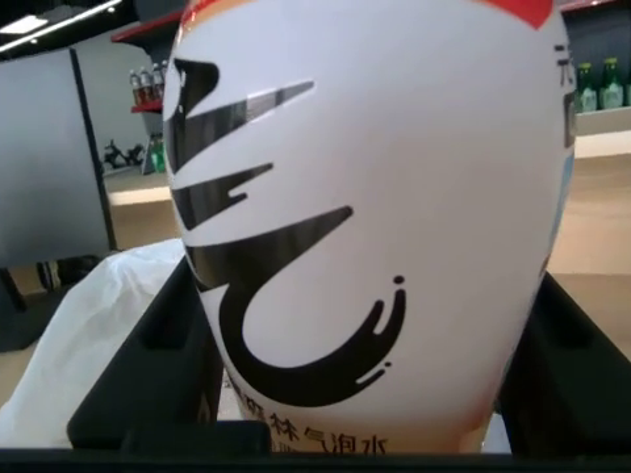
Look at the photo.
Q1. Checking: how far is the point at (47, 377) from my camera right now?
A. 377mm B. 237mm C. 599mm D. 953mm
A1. A

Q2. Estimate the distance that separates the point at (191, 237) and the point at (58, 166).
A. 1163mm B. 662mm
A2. B

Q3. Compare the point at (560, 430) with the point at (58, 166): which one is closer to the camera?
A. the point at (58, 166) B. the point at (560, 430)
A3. B

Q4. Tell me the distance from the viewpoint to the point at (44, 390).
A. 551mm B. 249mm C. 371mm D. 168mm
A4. C

